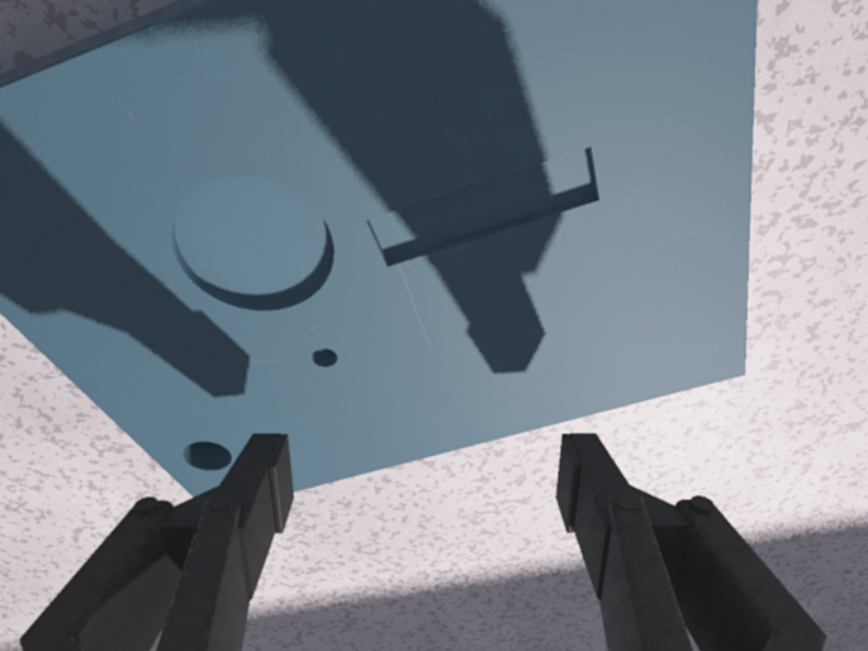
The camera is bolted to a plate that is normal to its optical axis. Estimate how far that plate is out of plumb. 50°
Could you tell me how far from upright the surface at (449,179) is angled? 90°
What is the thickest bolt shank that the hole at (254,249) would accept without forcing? 1.4 in
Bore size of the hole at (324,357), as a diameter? 0.3 in
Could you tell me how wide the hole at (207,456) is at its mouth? 0.6 in
